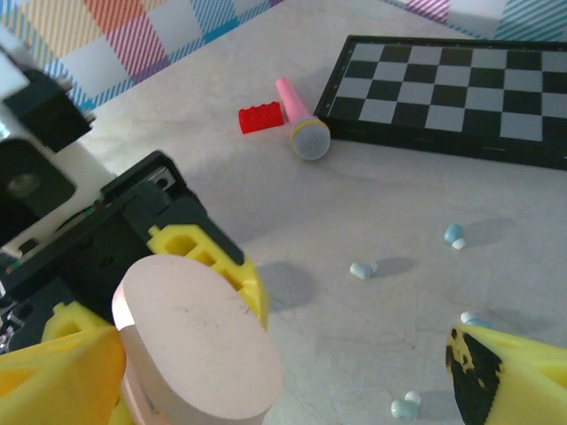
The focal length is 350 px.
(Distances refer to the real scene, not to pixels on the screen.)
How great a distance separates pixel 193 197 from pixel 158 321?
98 millimetres

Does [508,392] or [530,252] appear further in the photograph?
[530,252]

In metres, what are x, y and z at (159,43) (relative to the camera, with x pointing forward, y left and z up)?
(0.682, 0.237, 0.335)

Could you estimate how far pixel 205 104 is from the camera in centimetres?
57.6

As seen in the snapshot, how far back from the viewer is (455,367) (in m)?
0.089

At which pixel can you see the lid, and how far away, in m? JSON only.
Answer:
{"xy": [195, 345], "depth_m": 0.097}

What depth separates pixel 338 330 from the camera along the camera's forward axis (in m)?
0.343

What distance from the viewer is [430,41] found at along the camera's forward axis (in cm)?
49.4

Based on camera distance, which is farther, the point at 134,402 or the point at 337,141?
the point at 337,141

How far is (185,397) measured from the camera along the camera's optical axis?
8.5cm

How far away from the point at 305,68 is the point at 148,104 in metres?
0.278

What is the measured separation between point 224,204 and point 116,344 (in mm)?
369

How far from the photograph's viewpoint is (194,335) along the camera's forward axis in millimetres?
99

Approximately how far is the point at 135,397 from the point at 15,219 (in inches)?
2.68

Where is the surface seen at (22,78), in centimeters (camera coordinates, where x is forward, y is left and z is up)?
(10.8, 8.0, 4.2)

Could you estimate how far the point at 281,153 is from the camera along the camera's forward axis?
485mm

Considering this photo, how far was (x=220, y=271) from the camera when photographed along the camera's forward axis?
135mm

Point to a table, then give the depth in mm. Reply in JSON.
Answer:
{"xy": [361, 269], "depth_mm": 360}
